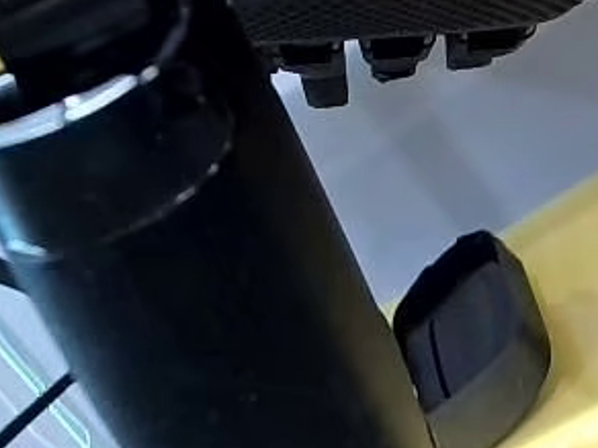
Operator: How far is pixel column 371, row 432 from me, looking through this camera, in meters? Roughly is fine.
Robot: Its depth is about 0.07m.
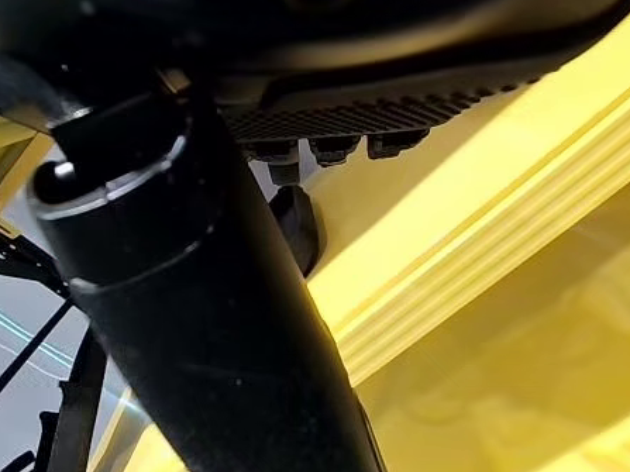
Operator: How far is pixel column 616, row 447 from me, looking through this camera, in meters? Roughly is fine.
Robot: Its depth is about 0.44m.
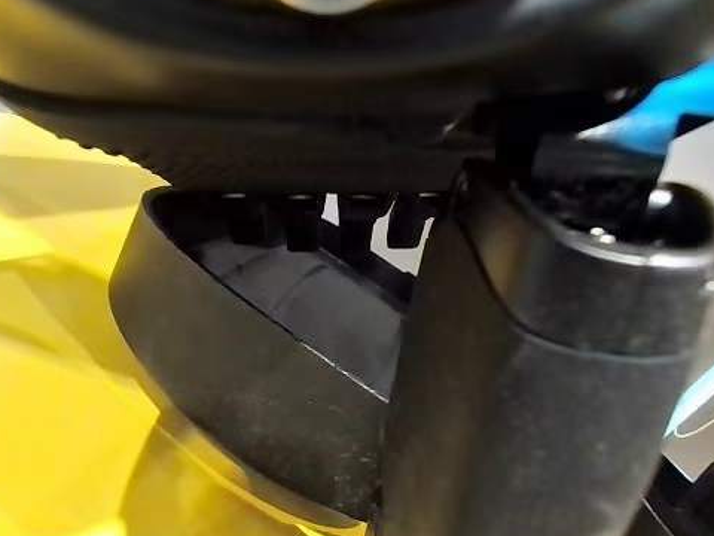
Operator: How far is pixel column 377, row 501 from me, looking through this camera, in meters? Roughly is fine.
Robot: Its depth is about 0.08m.
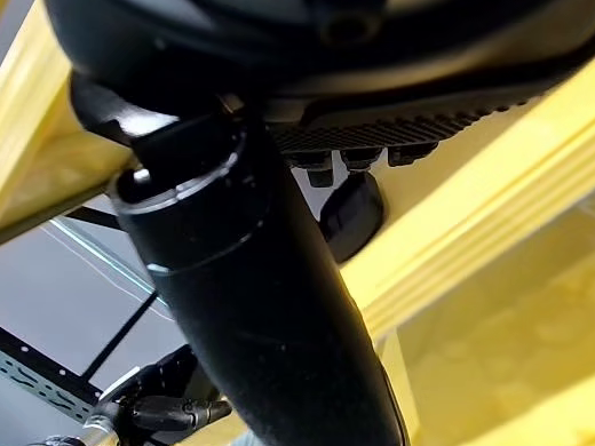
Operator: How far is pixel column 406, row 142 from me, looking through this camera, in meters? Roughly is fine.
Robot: Its depth is about 0.08m.
